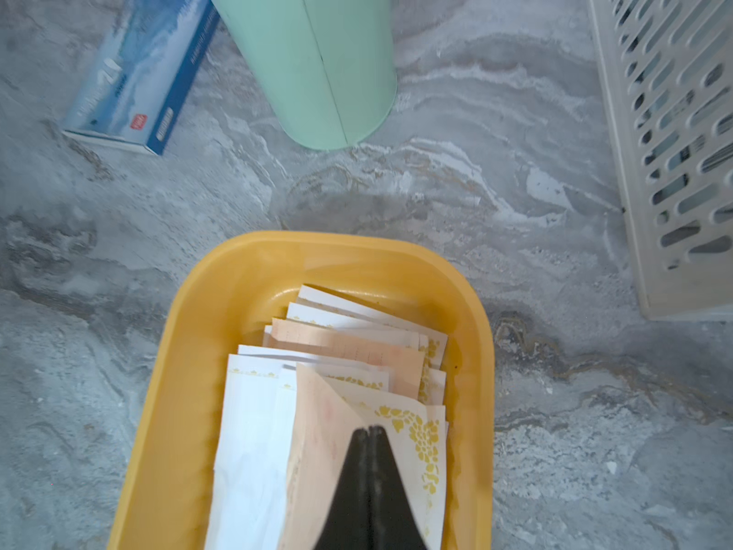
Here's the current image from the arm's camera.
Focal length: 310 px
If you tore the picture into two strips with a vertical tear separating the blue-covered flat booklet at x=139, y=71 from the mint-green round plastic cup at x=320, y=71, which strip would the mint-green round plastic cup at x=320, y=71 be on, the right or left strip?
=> right
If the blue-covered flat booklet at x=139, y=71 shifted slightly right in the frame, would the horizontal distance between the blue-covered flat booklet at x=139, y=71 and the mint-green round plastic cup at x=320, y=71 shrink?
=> yes
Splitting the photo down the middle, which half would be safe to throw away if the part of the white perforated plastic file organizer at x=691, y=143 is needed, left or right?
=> left
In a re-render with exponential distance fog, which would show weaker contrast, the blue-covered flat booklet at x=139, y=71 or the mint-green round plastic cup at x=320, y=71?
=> the blue-covered flat booklet
